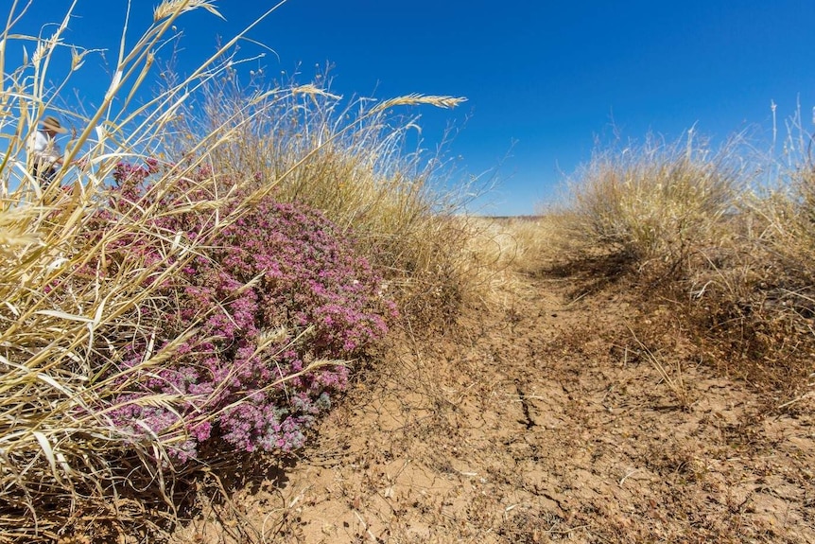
which is deeper point x=776, y=347 or point x=214, y=318
Format: JSON
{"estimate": "point x=776, y=347"}

Is the flowering shrub at x=245, y=319 less than 46 centimeters out from the lens? Format: JSON
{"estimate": false}

Check: point x=310, y=302 nearer than 170 centimeters to camera? Format: JSON
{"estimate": true}

I'd like the distance from the camera to point x=342, y=411. Use cm. Round it. Format: JSON
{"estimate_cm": 117}

Please compute the straight-line distance between point x=310, y=302 and the flowering shrub at x=245, y=319. Use cm. Round it. Format: JSON
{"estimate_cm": 17}

Please estimate how far point x=342, y=411 lies from point x=214, y=318. Use cm. Round it. Format: JSON
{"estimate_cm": 39}

